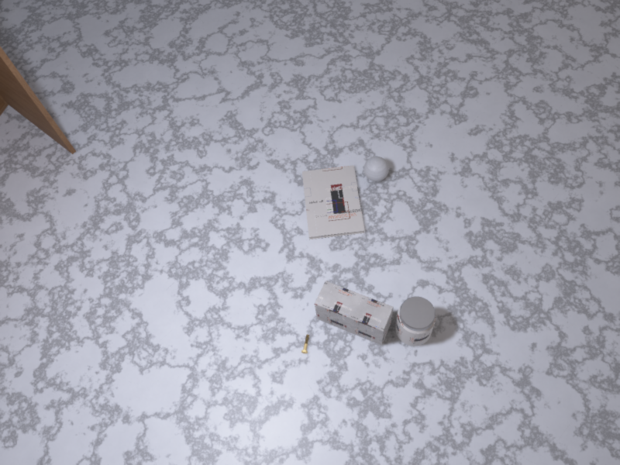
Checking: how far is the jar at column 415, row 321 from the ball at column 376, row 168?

~0.44 meters

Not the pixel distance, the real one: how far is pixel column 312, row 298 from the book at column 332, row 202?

0.27 meters

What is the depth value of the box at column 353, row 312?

Around 1.16 meters.

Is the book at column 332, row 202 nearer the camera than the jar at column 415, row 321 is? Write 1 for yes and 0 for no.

0

